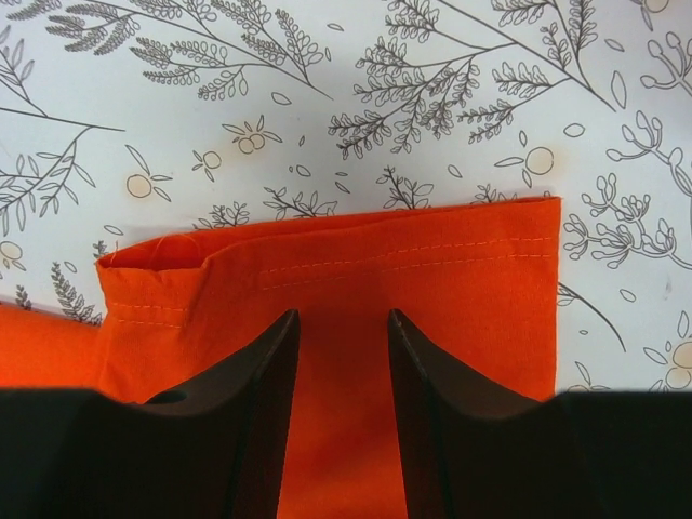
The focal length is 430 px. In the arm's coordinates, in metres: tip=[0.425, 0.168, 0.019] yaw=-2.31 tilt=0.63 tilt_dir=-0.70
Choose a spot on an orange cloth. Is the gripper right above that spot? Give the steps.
Orange cloth: at (469, 270)
Spot straight below the gripper: (342, 317)
Offset right in the image ≈ 0.044 m
Offset up in the image ≈ 0.017 m
Image right, in the arm's axes = (cos(yaw), sin(yaw)) = (cos(-2.31), sin(-2.31)) = (-0.674, -0.739)
Image up, in the arm's axes = (-sin(yaw), cos(yaw)) = (0.739, -0.674)
Move = offset right × image right + offset up × image up = 0.044 × (-0.674, -0.739) + 0.017 × (0.739, -0.674) = (-0.017, -0.044) m
Target = tip + move = (0.425, 0.168) + (-0.017, -0.044) = (0.408, 0.124) m
Distance to move = √((-0.017)² + (-0.044)²) = 0.047 m
Lined up (within 0.02 m)? 0.047 ≥ 0.02, so no
